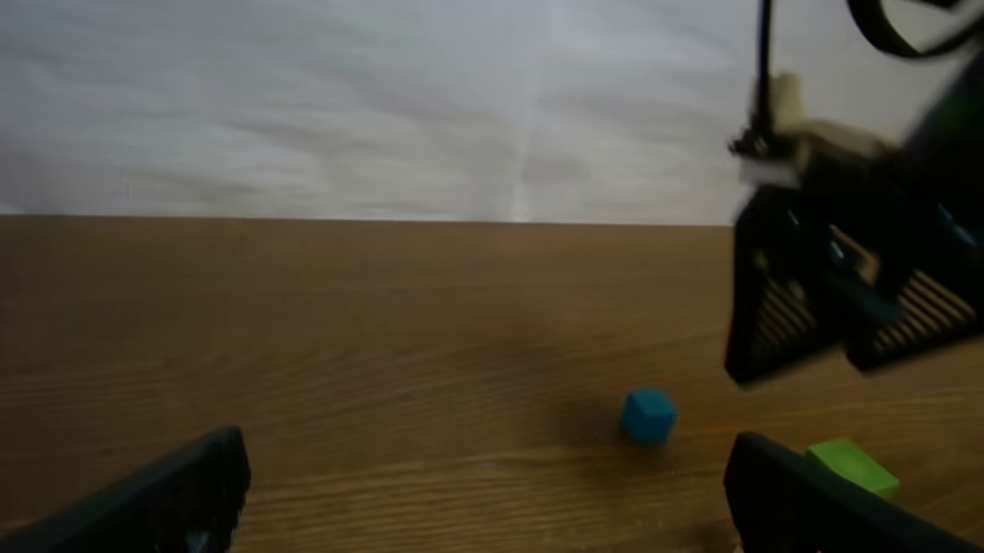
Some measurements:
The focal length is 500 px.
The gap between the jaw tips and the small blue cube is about 28.7 cm.
